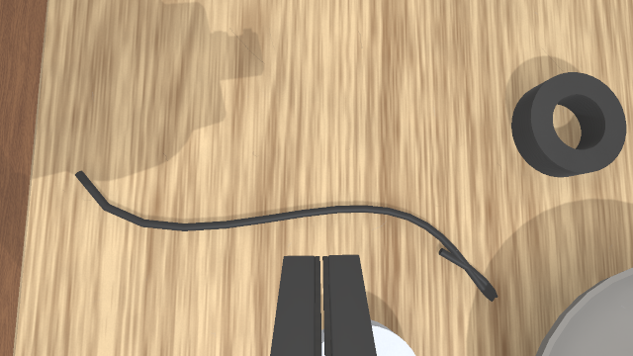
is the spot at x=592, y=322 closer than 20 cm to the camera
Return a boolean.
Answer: false
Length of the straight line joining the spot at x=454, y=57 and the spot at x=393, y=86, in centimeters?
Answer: 4.3 cm
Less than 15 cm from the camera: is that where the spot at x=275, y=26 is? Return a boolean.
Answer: false
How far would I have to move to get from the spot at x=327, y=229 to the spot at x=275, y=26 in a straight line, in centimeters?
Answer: 12.0 cm
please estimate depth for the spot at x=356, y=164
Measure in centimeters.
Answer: 24.2 cm
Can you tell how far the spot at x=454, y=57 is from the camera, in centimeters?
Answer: 25.7 cm
